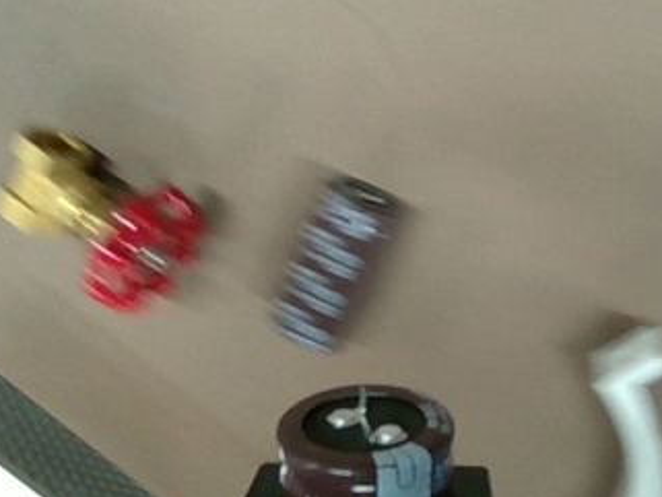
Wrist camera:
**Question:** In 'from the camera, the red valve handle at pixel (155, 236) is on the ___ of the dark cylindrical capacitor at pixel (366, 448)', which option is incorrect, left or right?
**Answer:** right

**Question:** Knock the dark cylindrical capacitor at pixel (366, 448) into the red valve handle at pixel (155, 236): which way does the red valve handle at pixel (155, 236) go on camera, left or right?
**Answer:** left

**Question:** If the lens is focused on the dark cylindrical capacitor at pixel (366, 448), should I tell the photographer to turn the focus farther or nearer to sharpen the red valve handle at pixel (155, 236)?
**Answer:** farther

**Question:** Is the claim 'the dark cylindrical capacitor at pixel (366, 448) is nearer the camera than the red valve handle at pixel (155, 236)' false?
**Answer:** no

